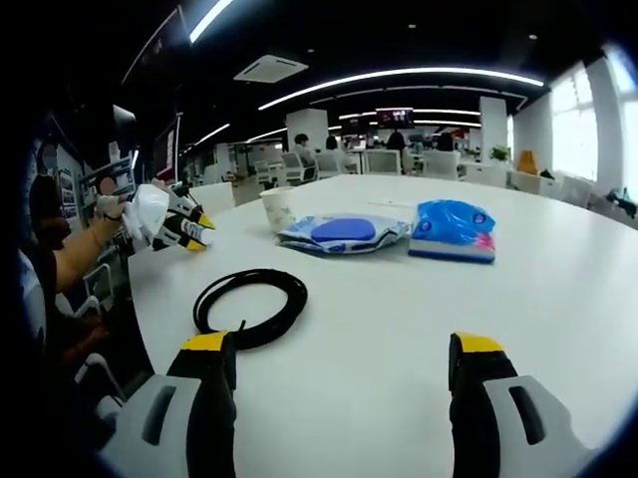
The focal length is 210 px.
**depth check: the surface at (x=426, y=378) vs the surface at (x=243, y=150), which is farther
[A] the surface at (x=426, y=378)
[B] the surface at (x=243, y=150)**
[B] the surface at (x=243, y=150)

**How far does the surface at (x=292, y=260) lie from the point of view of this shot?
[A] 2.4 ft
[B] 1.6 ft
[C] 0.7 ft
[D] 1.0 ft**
[D] 1.0 ft

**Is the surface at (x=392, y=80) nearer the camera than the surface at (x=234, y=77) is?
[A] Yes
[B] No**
[B] No

